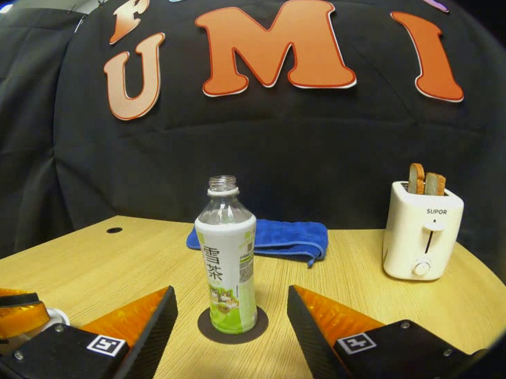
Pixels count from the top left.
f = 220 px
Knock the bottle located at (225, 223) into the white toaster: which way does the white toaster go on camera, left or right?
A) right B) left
A
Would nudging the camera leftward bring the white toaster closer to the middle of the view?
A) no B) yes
A
